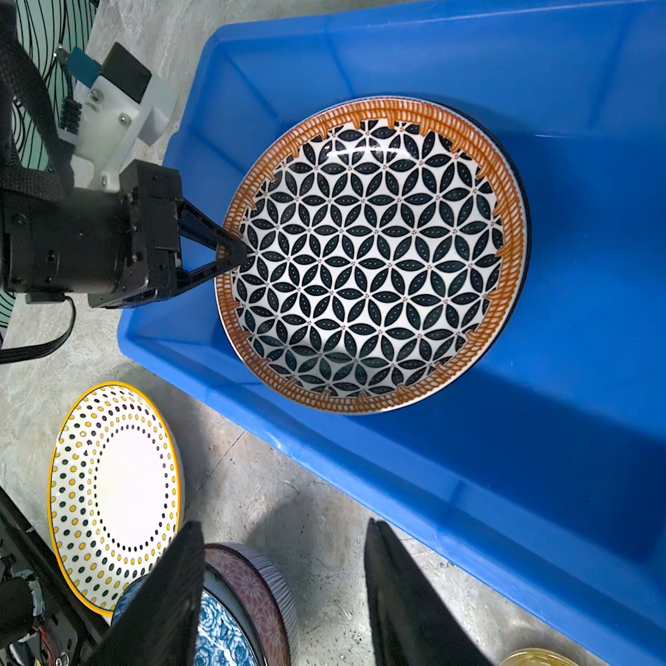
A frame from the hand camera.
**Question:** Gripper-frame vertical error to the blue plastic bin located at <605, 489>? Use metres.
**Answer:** down by 0.081 metres

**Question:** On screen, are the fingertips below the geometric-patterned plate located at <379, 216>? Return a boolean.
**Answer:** true

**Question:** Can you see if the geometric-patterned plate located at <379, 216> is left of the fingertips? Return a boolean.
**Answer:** false

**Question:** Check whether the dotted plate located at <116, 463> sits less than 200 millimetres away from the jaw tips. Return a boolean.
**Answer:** false

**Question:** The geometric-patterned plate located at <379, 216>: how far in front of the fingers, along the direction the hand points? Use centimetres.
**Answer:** around 20.9 centimetres

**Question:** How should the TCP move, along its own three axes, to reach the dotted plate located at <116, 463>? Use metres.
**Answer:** left by 0.176 metres, down by 0.222 metres, forward by 0.244 metres

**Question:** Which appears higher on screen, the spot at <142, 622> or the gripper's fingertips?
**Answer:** the gripper's fingertips

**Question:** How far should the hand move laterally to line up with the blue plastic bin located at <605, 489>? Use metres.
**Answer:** right by 0.181 metres

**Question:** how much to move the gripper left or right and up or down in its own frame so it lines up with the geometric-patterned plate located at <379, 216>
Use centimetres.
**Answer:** right by 7.3 centimetres, up by 3.3 centimetres

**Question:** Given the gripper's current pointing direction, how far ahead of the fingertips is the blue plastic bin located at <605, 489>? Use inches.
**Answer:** around 3.3 inches

